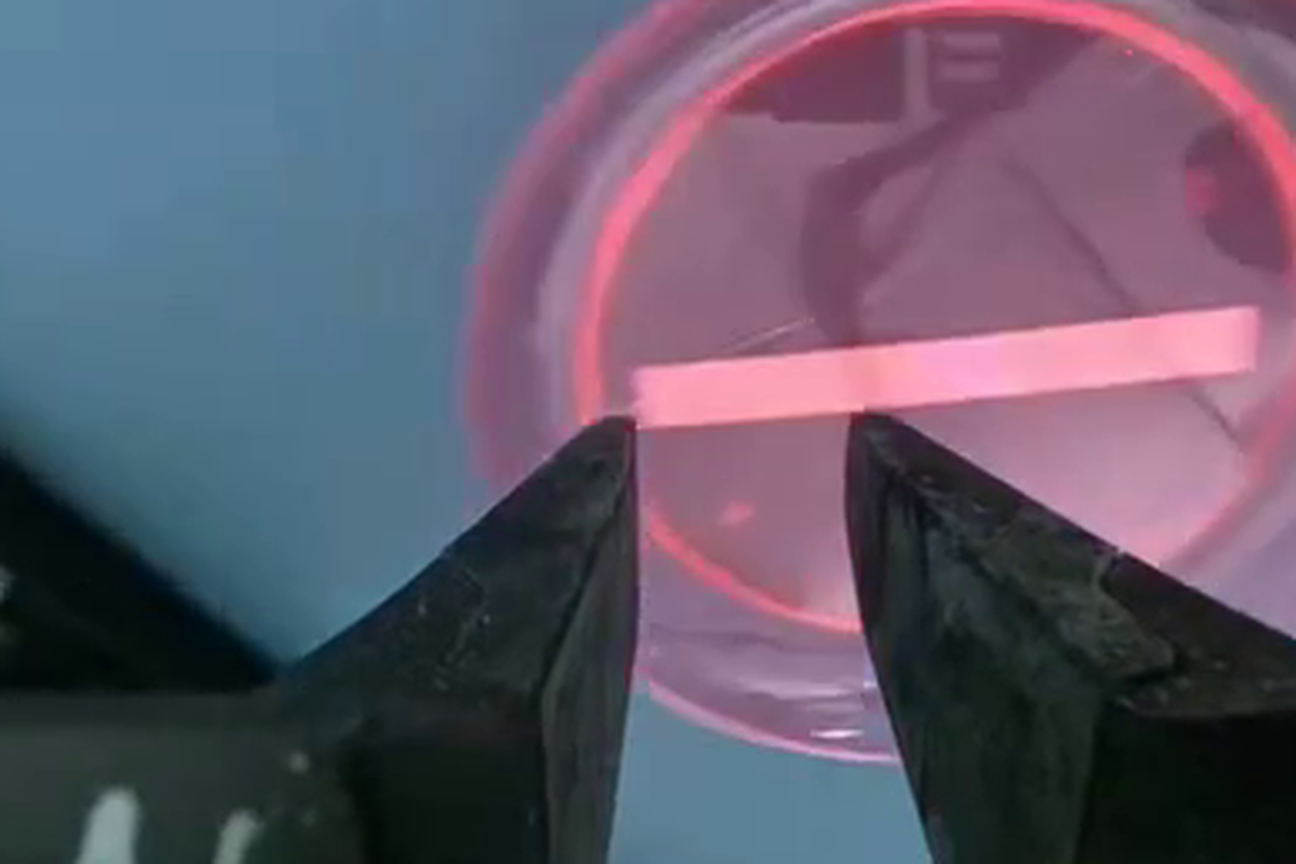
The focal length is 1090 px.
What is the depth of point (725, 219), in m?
0.169
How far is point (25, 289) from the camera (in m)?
0.177
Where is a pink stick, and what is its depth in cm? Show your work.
Position in the image: (949, 373)
Endpoints: (630, 402), (1257, 338)
Apparent size = √((1257 − 630)² + (402 − 338)²) = 630 px
Physical size ≈ 10.4 cm
Distance from the camera = focal length × physical size / apparent size = 1090 × 10.4 / 630 = 18.0 cm
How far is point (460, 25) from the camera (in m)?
0.157
